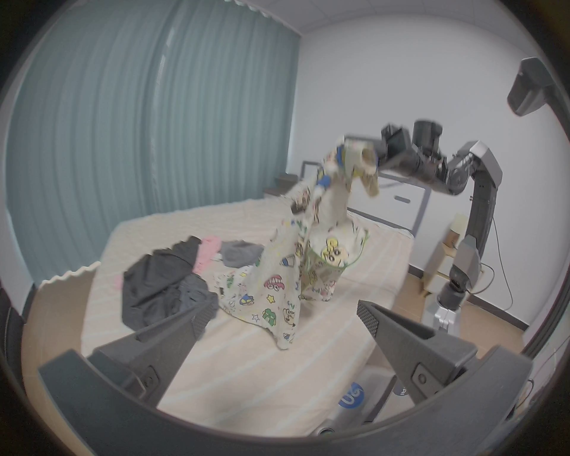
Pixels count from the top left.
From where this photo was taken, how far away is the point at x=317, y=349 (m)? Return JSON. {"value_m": 0.329}
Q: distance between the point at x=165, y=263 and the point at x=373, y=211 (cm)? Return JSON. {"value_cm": 162.4}
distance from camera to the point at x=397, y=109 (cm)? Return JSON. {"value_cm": 100.1}
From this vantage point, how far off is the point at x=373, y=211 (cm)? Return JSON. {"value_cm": 138.3}
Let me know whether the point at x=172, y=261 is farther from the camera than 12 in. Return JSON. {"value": true}
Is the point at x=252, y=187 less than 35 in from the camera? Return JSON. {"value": false}
